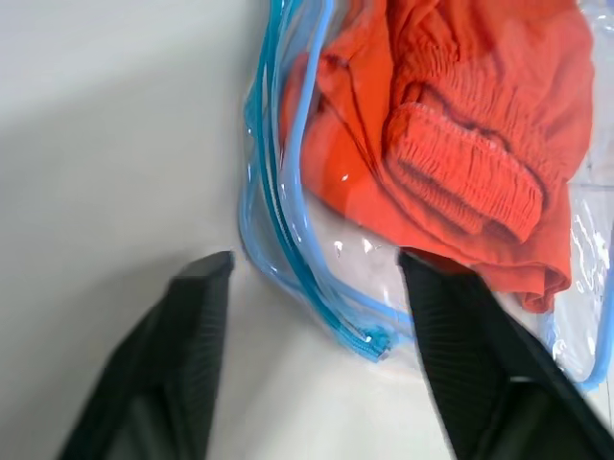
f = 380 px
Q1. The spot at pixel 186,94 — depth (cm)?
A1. 14.0 centimeters

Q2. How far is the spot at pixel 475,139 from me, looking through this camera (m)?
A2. 0.157 meters

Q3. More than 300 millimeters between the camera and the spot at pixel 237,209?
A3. no

